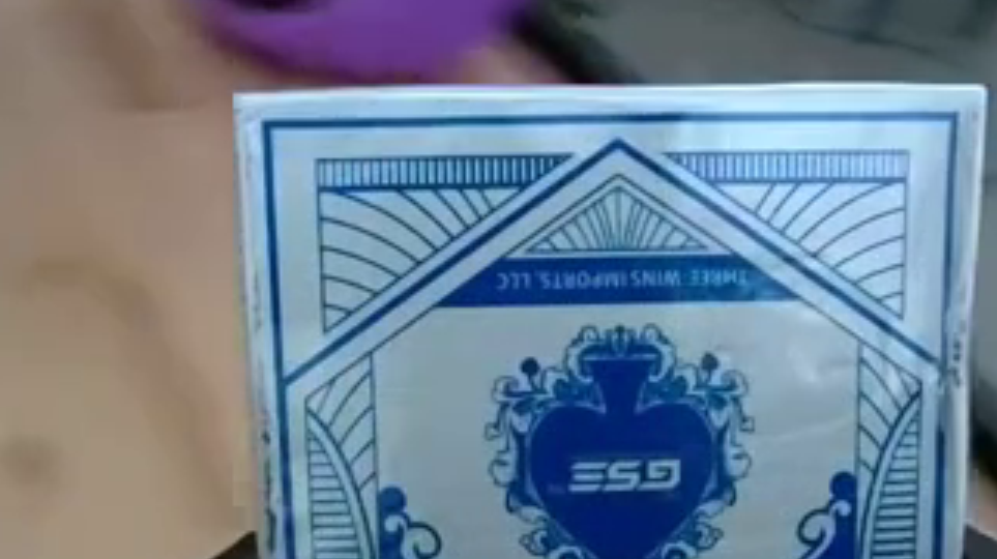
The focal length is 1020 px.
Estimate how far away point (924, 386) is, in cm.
8.8
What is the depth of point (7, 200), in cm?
33.3
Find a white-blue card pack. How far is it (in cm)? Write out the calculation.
Pixel: (610, 293)
Opposite edges: (262, 531), (958, 531)
Size in pixels = 958 − 262 = 696 px
Real size ≈ 6.1 cm
Depth = focal length × real size / size in pixels = 1020 × 6.1 / 696 = 8.9 cm
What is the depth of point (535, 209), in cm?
8.4
